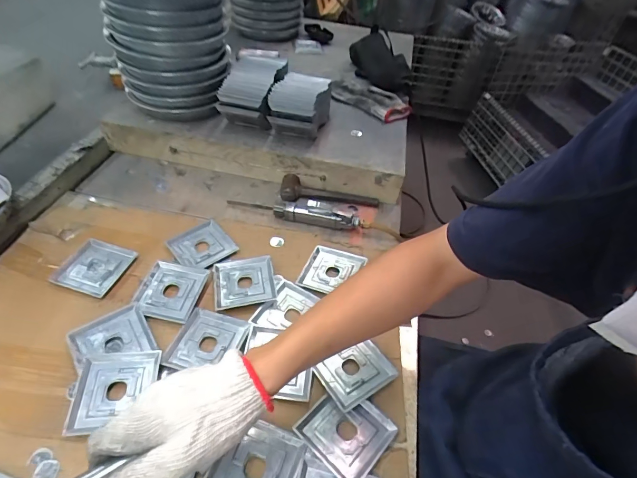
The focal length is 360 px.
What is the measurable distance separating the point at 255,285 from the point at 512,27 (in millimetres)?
1930

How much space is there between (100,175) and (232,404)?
2.003 feet

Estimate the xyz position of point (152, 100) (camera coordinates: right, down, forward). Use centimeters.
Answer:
(-32.3, -26.8, 69.9)

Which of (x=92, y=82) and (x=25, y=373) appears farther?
(x=92, y=82)

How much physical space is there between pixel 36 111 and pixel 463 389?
3.356 feet

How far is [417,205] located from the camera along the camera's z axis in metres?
1.646

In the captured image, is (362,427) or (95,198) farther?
(95,198)

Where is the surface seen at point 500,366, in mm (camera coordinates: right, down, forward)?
(251, 176, 497)

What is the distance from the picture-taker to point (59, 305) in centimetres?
50.3

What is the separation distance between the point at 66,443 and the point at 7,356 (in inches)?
5.92

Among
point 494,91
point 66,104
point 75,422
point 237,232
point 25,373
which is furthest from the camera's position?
point 494,91

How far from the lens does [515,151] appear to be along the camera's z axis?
1568 millimetres

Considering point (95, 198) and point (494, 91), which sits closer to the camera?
point (95, 198)

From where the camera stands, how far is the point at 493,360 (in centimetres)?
51.0

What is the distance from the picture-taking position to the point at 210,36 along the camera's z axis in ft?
2.107

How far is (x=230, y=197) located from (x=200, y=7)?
32.3cm

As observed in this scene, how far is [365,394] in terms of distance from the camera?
438 mm

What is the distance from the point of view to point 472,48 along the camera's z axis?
1.768 m

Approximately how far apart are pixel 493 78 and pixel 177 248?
5.609 ft

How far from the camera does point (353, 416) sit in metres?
0.423

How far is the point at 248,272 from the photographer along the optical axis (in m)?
0.557

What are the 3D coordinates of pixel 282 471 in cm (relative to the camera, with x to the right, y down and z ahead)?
(-3.9, 25.2, 39.1)

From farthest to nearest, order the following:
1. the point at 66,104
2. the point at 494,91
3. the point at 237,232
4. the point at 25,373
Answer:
the point at 494,91 → the point at 66,104 → the point at 237,232 → the point at 25,373
